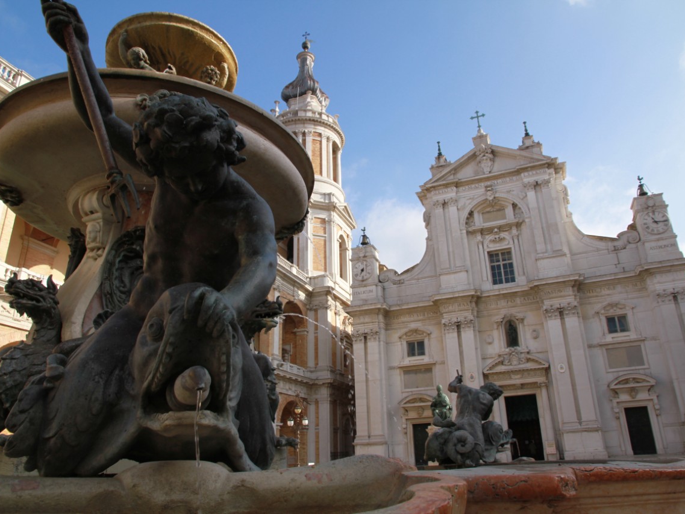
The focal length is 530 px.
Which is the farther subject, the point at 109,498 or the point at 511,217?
the point at 511,217

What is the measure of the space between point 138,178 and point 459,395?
22.6 feet

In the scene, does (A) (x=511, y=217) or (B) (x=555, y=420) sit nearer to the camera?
(B) (x=555, y=420)

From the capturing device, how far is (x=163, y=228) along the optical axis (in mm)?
2283

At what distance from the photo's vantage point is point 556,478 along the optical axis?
75.3 inches

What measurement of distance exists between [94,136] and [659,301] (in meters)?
24.8

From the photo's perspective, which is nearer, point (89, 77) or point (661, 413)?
point (89, 77)

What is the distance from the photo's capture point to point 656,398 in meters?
21.7

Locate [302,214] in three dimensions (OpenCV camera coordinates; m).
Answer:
(-0.33, -0.35, 4.35)

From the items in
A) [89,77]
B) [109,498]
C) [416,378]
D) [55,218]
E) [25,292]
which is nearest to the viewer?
[109,498]

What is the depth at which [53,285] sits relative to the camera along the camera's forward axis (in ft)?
11.4

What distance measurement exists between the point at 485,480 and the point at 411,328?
25188 mm

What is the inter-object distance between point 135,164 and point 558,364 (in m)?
23.5

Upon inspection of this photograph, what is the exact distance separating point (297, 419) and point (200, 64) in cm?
2464

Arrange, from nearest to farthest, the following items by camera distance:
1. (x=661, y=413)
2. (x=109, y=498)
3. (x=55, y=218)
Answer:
(x=109, y=498) → (x=55, y=218) → (x=661, y=413)

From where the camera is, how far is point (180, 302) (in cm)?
170

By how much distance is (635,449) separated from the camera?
2186 centimetres

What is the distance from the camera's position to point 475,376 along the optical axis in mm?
24042

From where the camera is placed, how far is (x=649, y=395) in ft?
71.9

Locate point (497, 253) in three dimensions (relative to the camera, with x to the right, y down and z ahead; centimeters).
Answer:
(800, -19, 2706)

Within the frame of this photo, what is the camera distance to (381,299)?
27.6 metres

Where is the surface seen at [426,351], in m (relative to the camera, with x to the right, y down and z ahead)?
(4.16, 4.69, 26.15)

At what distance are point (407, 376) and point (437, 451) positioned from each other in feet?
59.2
